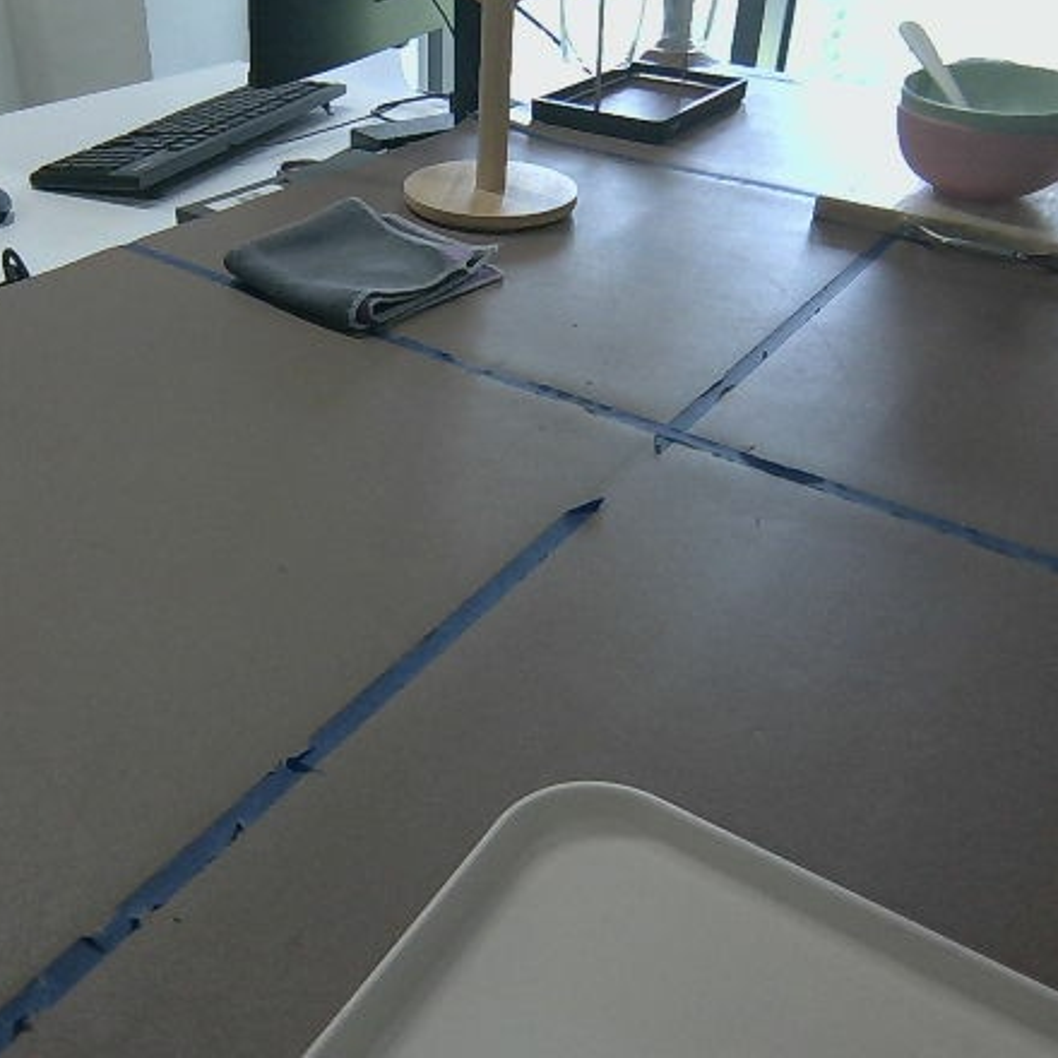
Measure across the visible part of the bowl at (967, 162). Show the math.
Real span ~ 5.0 cm
Edge pixels: (986, 200), (993, 130)
Span in the image = sqrt((993 - 986)**2 + (200 - 130)**2) = 70 px
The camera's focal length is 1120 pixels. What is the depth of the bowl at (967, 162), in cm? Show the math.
Distance from the camera = focal length * real span / span in the image = 1120 * 5.0 / 70 = 80.0 cm
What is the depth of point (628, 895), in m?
0.309
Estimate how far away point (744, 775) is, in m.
0.350
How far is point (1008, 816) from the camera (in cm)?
33.7
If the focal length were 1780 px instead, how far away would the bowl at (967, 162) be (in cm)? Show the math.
Distance from the camera = focal length * real span / span in the image = 1780 * 5.0 / 70 = 127.1 cm
